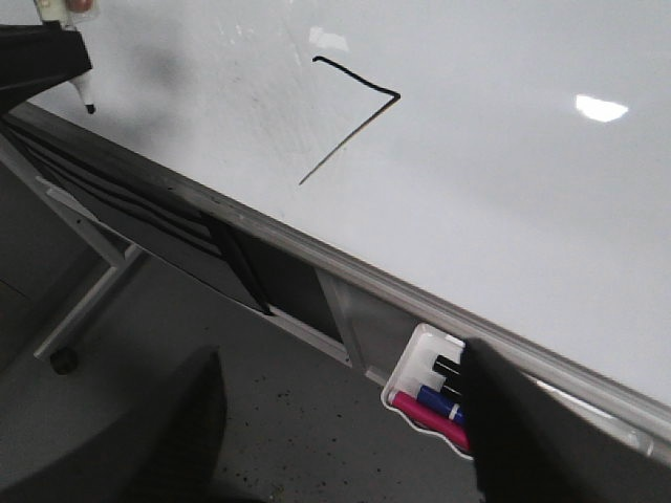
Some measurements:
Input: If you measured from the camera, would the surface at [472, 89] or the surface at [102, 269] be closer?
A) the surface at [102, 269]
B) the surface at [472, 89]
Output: B
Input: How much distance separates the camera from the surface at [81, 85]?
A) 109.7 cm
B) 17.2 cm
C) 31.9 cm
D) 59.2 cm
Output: C
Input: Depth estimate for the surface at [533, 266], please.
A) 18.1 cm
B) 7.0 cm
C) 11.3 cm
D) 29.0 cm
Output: D
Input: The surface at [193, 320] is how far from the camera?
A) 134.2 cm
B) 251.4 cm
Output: A
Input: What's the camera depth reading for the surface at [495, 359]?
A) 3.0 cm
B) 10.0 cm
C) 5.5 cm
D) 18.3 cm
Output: B
